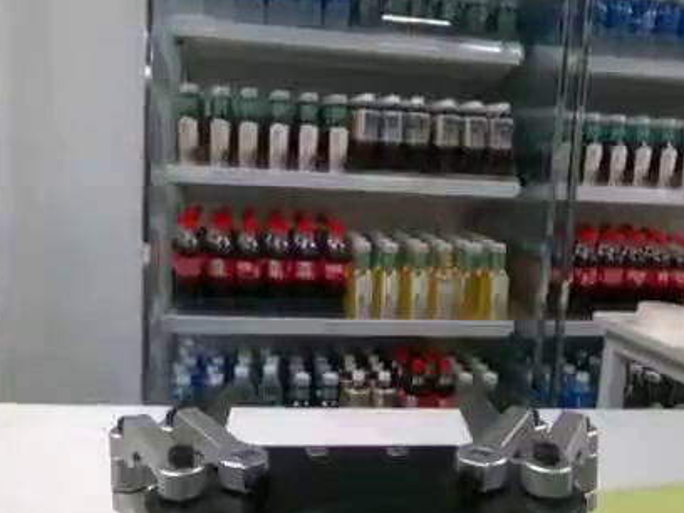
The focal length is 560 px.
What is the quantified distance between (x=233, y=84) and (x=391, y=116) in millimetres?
491

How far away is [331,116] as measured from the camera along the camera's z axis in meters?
1.383

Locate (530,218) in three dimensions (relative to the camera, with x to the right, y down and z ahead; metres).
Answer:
(0.468, -0.094, 1.405)

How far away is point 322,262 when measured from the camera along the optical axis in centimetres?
137.8

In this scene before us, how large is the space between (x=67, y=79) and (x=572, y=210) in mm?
1562

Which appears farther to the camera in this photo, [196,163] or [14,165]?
[14,165]

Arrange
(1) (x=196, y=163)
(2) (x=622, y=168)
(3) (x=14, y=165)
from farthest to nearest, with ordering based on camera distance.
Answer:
(3) (x=14, y=165), (2) (x=622, y=168), (1) (x=196, y=163)

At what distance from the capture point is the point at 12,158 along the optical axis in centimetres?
175.1

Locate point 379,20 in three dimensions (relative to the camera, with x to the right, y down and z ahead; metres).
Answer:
(0.094, -0.596, 1.408)

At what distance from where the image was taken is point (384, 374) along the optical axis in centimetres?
142.0

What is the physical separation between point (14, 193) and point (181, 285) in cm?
85.0

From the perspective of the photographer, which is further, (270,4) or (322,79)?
(322,79)

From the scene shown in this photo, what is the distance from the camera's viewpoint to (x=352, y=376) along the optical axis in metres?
1.413

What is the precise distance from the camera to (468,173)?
1478 millimetres

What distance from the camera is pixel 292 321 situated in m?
1.339

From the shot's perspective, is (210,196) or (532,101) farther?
(210,196)

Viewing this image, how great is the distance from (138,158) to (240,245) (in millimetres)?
682

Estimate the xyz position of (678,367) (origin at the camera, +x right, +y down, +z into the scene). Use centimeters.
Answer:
(65.2, 21.7, 110.3)

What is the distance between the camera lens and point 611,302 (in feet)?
5.048

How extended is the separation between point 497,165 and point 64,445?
1.249 m

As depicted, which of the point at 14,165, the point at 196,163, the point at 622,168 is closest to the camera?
the point at 196,163

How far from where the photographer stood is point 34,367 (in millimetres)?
1831

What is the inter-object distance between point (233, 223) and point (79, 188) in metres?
0.719
